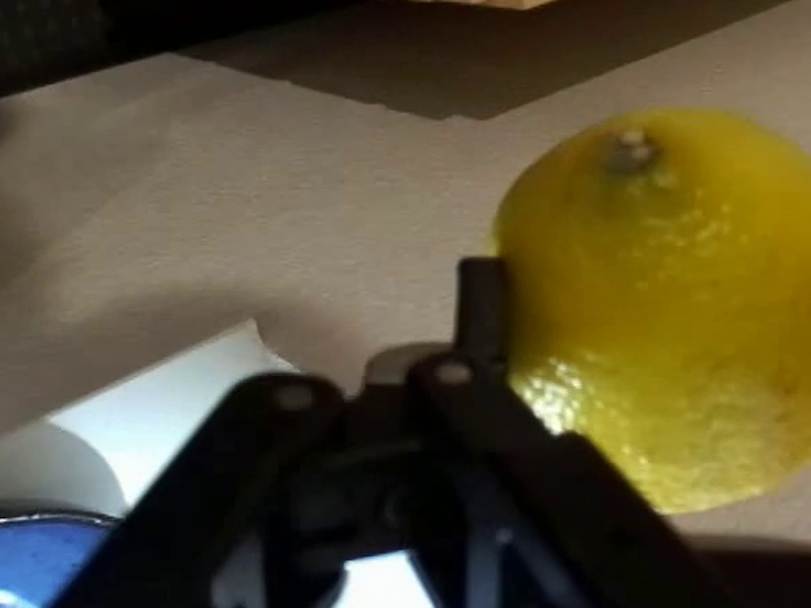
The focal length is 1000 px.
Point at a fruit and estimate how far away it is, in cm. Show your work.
Position in the image: (688, 296)
Endpoints: (665, 109), (716, 506)
Size in the image = sqrt((716 - 665)**2 + (506 - 109)**2) = 400 px
True size ~ 6.3 cm
Distance = focal length * true size / size in the image = 1000 * 6.3 / 400 = 15.8 cm
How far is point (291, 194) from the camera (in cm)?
65.9
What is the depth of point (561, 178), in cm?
15.6
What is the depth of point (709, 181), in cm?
15.0
